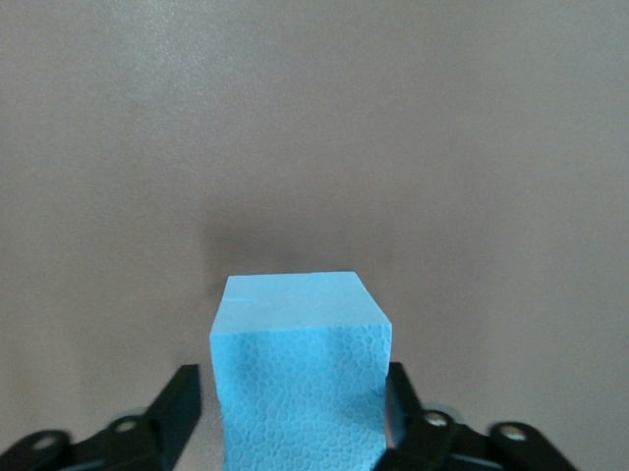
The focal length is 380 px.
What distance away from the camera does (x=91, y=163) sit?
16.0 cm

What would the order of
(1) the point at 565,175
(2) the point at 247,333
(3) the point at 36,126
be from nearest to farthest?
(2) the point at 247,333 < (3) the point at 36,126 < (1) the point at 565,175

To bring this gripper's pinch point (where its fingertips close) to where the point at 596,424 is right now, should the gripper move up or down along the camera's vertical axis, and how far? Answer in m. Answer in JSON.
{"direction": "down", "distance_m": 0.047}

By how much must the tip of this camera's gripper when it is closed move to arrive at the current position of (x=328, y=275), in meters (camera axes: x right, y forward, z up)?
(0.016, 0.014, 0.042)

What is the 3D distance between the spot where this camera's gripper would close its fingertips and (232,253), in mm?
60

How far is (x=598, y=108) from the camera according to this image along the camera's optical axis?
0.177 meters

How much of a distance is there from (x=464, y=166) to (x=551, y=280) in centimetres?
7.8

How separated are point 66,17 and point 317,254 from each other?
0.461 feet

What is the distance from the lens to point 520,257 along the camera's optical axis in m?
0.189

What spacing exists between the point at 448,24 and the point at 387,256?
0.348 ft

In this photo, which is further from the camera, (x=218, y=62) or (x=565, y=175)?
(x=565, y=175)

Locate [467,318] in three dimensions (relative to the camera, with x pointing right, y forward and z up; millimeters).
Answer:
(77, 194, -42)

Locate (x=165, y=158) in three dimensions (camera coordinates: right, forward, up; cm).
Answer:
(-6.5, 16.3, 3.4)

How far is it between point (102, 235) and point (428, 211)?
0.489ft

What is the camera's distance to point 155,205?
16.7 cm

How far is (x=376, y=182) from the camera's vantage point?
17.5cm

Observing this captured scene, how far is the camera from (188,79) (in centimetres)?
15.8

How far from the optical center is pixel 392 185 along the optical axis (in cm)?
17.6

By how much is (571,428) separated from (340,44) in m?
0.240

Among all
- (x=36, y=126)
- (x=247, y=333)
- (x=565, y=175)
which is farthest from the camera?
(x=565, y=175)

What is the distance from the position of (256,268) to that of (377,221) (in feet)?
0.201

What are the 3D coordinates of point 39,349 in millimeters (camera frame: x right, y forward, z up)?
(-128, 174, -52)

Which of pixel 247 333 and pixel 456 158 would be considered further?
pixel 456 158

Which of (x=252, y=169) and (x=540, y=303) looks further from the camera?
(x=540, y=303)

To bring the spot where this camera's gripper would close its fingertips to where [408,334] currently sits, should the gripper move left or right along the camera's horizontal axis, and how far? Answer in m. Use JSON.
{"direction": "right", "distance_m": 0.057}

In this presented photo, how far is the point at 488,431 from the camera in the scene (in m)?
0.102

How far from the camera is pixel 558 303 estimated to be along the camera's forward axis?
0.197 m
